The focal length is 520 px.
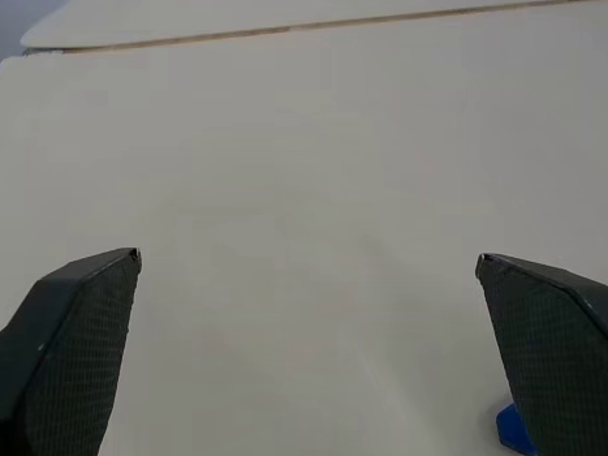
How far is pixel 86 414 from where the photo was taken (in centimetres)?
7.1

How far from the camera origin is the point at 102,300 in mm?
80

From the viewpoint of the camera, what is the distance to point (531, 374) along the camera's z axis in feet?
0.276

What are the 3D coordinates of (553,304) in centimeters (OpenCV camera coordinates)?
(3.7, 1.1, 7.7)

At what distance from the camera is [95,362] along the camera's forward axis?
0.246 ft

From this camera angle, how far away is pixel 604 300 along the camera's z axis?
73 mm

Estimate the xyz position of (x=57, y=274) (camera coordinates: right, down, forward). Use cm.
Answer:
(-3.8, 0.7, 7.7)

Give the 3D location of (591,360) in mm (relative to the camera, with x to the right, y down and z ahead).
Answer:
(38, 18, 69)

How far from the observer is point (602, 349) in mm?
67

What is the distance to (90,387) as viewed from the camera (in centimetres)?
7.2

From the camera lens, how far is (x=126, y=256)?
0.310ft

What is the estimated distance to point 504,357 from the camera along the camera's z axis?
0.313 feet
